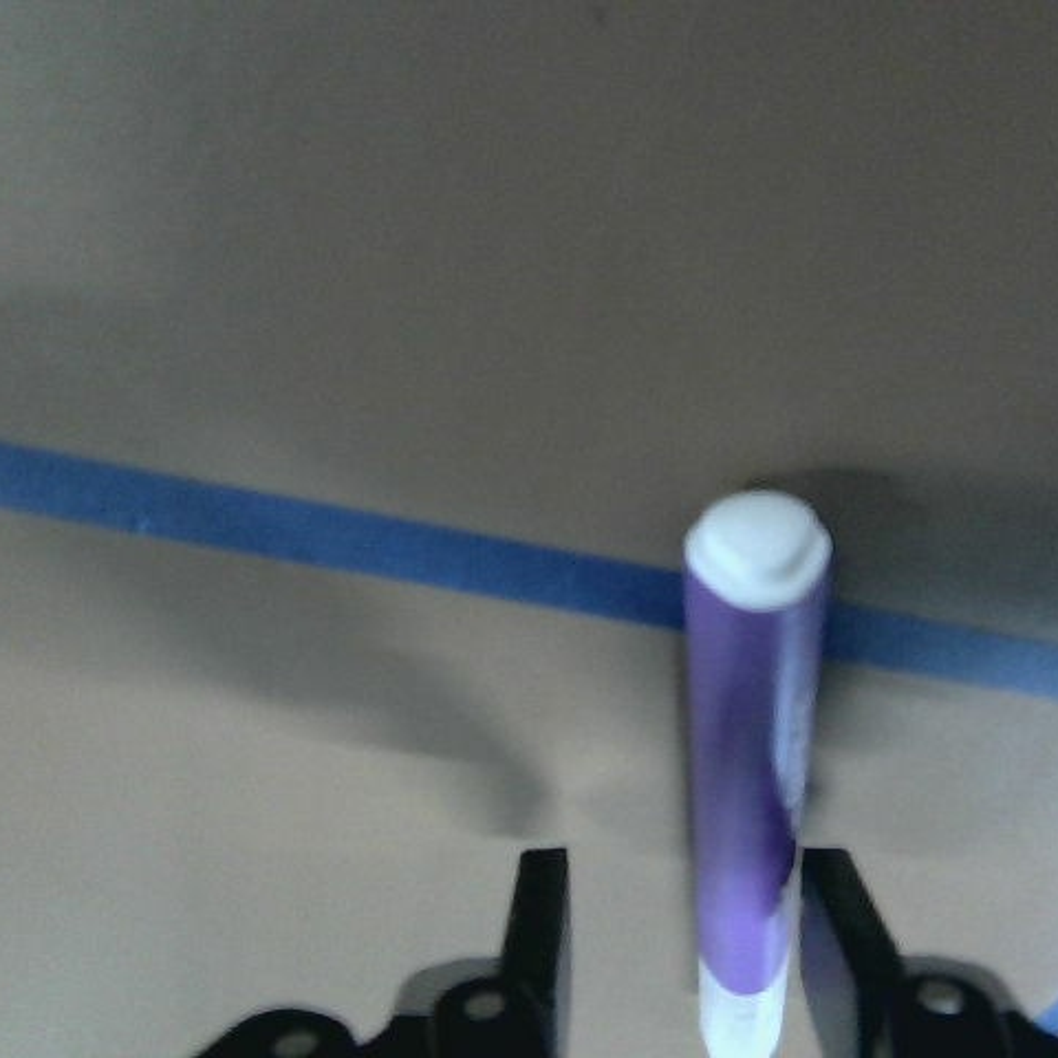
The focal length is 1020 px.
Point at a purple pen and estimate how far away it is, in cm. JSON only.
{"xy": [759, 549], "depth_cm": 11.3}
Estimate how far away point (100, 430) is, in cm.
11.4
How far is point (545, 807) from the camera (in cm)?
16.3
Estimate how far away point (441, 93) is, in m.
0.089
